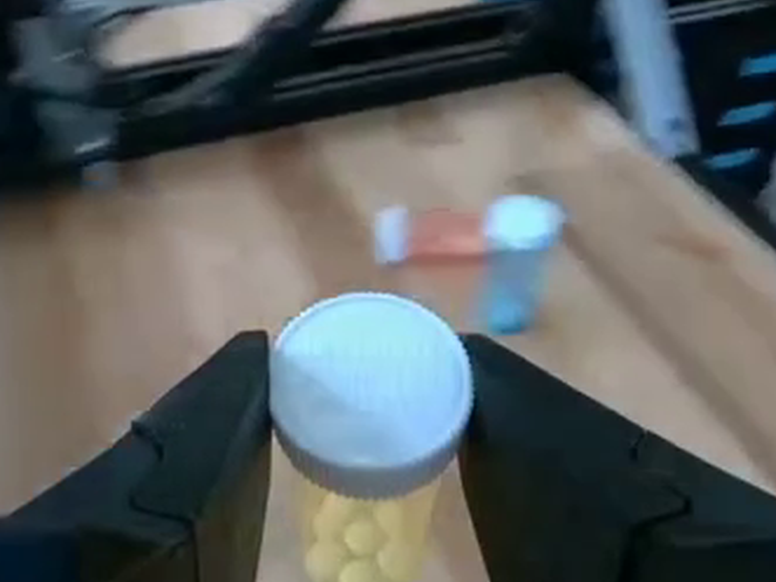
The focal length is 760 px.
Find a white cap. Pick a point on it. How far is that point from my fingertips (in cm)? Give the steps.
Where the fingertips would meet: at (375, 371), depth ~ 11.0 cm
White cap: at (371, 369), depth ~ 9.3 cm
Ahead = object depth - fingertip depth = 9.3 - 11.0 = -1.7 cm
Right of the fingertips ~ -0.2 cm
Down from the fingertips ~ -0.3 cm
Total distance = sqrt(ahead**2 + right**2 + down**2) = sqrt((-1.7)**2 + (-0.2)**2 + (-0.3)**2) = 1.7 cm
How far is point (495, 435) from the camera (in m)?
0.09
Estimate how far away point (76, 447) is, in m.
0.30
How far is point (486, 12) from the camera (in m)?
0.51
